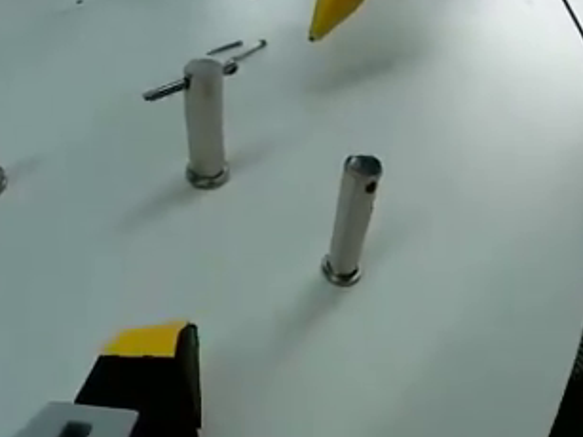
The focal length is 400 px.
The distance between the lens and the spot at pixel (564, 320) is 162 millimeters.
From the viewpoint of this photo, the spot at pixel (464, 103) is 306 millimeters away.
The distance between the lens and the spot at pixel (526, 166) is 250 millimeters.
The depth of the spot at pixel (97, 249) is 182 millimeters.
The camera is separated from the spot at pixel (555, 230) by 206 millimeters.
Of the spot at pixel (147, 322) and the spot at pixel (473, 57), the shallower in depth is the spot at pixel (147, 322).
The distance separating the spot at pixel (464, 103) and the spot at pixel (526, 166) is roughly 86 millimeters.
From the spot at pixel (555, 230) to the spot at pixel (473, 57) it is 262 millimeters.
